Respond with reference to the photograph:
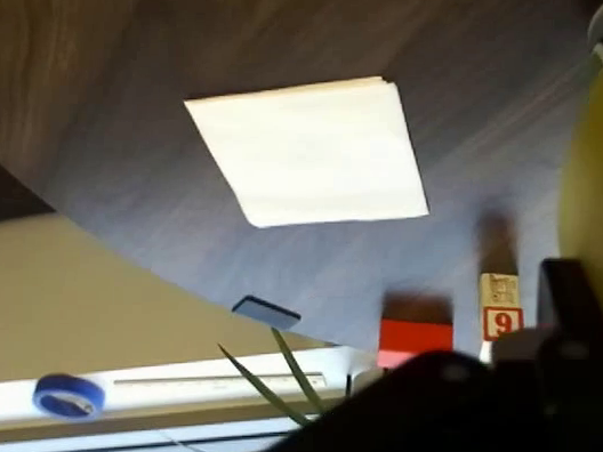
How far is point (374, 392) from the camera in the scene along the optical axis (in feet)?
0.374

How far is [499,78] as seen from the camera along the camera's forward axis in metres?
0.464

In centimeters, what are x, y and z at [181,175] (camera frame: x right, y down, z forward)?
(-7.6, -3.3, 56.4)

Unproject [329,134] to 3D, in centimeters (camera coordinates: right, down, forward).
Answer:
(1.8, -5.6, 51.5)

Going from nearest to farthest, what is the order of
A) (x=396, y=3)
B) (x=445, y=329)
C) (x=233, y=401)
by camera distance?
(x=396, y=3) → (x=445, y=329) → (x=233, y=401)

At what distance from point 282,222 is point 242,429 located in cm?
71.4

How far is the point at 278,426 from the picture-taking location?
1.215 m

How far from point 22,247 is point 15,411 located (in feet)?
0.834

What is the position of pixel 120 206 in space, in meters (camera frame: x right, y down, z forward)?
(-0.121, -0.014, 0.597)

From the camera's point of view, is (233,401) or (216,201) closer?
(216,201)

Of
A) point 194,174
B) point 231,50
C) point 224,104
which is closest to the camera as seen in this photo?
point 231,50

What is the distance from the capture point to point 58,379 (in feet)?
4.088

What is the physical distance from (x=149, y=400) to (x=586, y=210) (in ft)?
3.894

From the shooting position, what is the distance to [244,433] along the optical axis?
1243 mm

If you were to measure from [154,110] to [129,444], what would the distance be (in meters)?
0.928

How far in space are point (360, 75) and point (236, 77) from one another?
0.230 feet

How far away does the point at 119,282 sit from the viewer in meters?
1.297

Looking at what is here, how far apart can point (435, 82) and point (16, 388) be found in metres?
0.989

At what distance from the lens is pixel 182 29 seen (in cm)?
46.5

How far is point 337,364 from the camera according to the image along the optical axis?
43.27 inches

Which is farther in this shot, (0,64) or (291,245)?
(291,245)

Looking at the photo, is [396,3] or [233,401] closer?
[396,3]

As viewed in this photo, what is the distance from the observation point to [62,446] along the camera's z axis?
1367mm
